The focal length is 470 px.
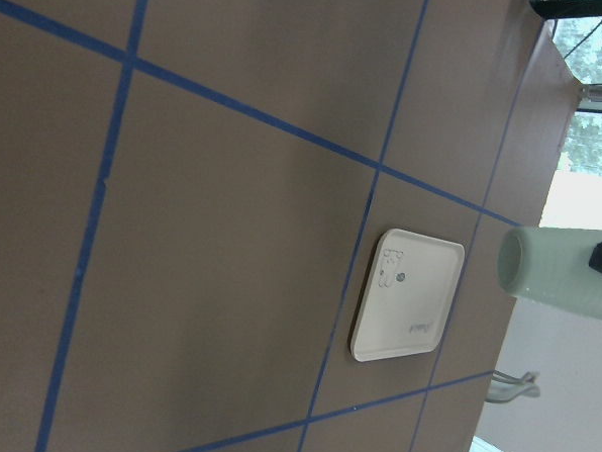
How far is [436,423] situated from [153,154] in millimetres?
988

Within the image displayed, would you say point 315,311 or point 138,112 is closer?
point 138,112

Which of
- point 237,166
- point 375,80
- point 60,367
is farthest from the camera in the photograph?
point 375,80

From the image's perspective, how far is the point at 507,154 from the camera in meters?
1.034

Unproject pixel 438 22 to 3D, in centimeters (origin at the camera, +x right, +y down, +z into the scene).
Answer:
(20.8, -30.6, 71.3)

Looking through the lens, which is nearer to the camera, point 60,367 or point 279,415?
point 60,367

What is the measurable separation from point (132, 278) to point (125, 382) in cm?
11.5

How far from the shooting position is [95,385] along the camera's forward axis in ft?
1.498

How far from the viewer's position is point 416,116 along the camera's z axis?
0.739 m

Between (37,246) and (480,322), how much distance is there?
1059 mm

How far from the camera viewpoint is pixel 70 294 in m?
0.416

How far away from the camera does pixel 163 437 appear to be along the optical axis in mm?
536

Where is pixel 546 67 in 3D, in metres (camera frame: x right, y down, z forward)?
(0.553, -0.357, 1.062)

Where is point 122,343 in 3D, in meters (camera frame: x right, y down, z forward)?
(-0.179, 0.117, 0.467)

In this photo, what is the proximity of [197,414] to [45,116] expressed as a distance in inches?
14.94

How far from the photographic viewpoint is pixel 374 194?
71.0 centimetres

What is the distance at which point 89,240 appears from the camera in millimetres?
415

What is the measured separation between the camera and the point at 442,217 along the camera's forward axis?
893 mm

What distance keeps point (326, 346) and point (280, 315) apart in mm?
134

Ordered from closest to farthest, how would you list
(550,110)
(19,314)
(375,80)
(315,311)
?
1. (19,314)
2. (375,80)
3. (315,311)
4. (550,110)

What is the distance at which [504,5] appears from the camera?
84.8 centimetres

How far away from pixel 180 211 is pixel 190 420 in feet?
0.861
